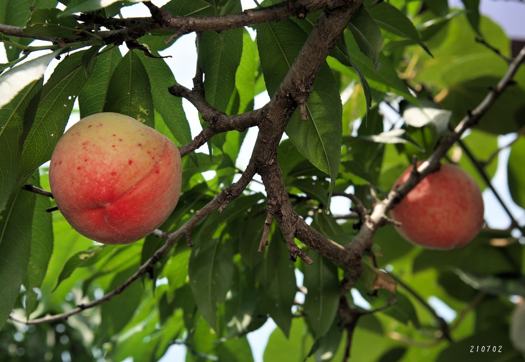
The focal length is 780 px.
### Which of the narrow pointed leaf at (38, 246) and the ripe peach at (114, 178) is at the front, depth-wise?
The ripe peach, I think.

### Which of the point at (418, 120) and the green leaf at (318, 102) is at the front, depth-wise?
The green leaf at (318, 102), I think.

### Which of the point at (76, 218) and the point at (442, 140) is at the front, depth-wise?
The point at (76, 218), I think.

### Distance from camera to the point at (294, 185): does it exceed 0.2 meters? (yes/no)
Yes.

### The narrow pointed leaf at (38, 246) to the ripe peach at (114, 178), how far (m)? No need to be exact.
roughly 0.14 meters

